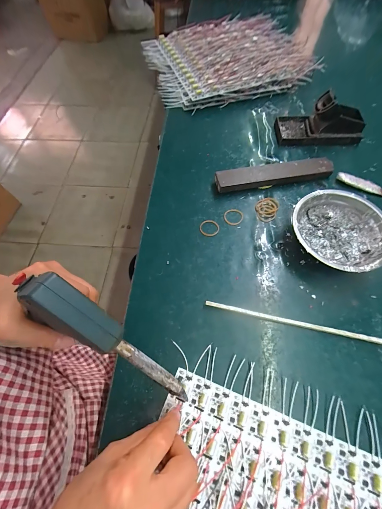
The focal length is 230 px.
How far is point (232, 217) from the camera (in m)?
0.36
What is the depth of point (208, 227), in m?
0.36
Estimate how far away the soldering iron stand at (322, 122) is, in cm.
41.8
